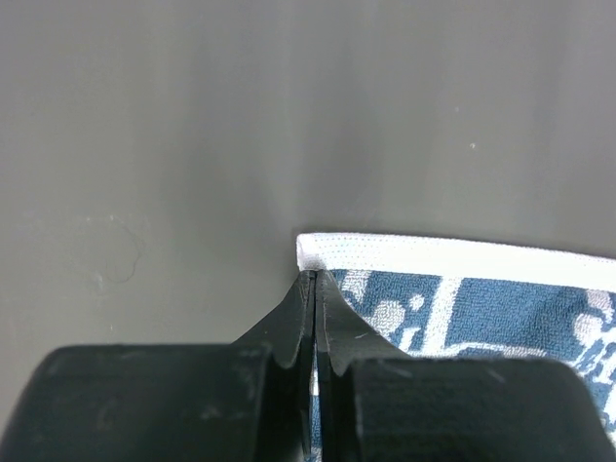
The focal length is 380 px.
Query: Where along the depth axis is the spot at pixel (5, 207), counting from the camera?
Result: The depth is 129 mm.
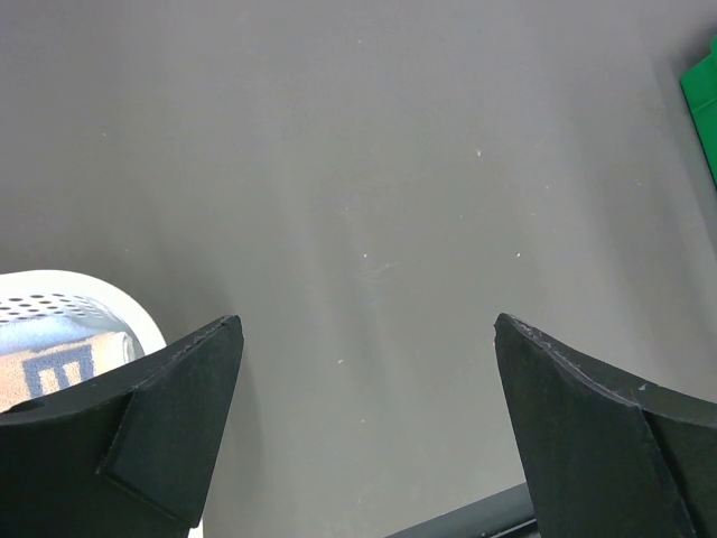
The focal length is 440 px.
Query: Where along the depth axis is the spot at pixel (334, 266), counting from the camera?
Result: The depth is 378 mm.
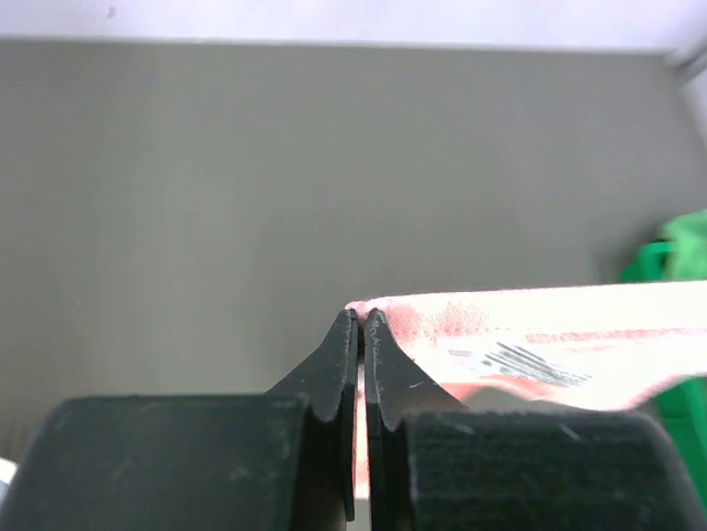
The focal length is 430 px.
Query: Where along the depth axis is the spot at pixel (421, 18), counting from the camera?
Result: The depth is 562 mm.
